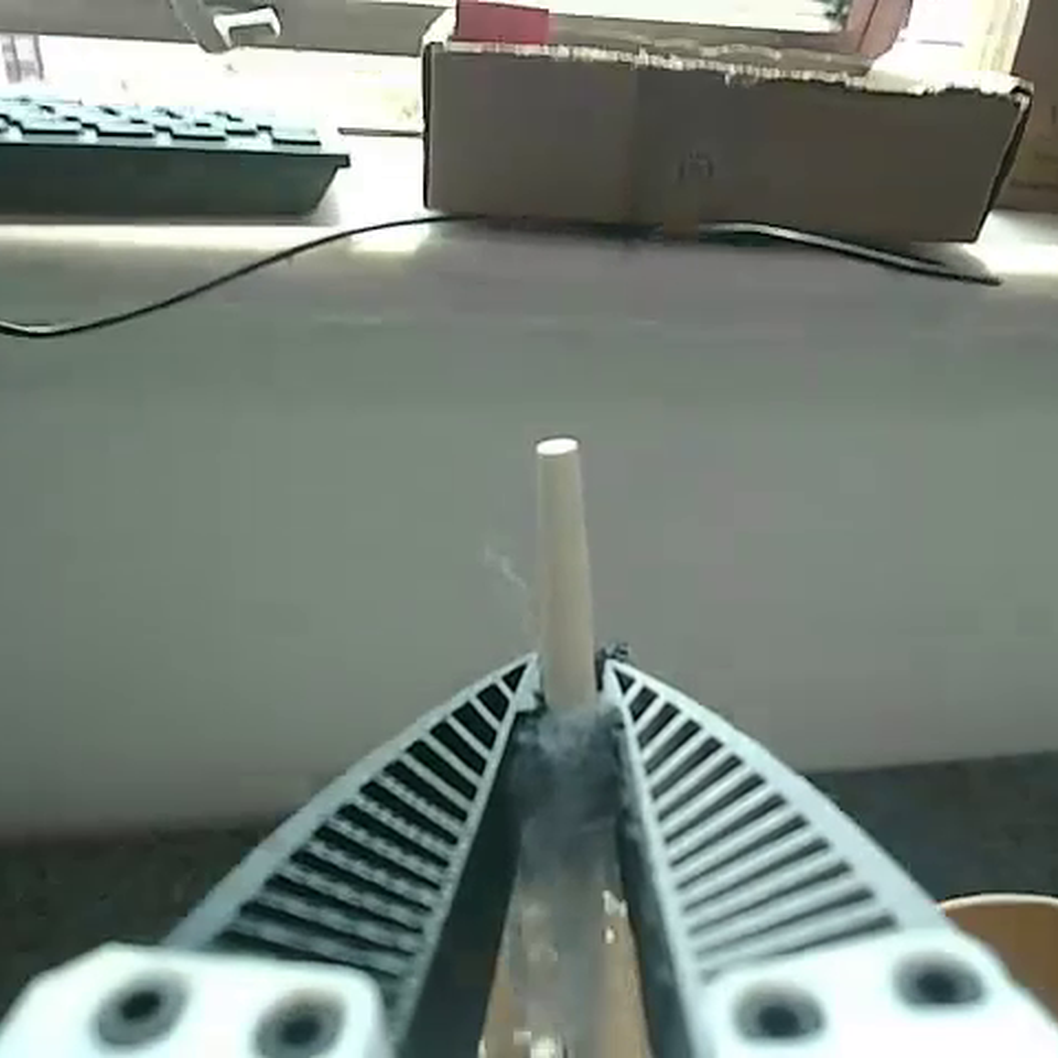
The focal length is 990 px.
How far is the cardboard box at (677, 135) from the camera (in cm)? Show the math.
Real size ≈ 18.2 cm
Edge pixels: (427, 121), (1010, 155)
Apparent size = √((1010 - 427)² + (155 - 121)²) = 584 px
Depth = focal length · real size / apparent size = 990 · 18.2 / 584 = 30.9 cm
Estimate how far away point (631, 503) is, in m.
0.399
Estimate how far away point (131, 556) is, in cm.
37.1
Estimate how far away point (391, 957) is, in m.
0.084
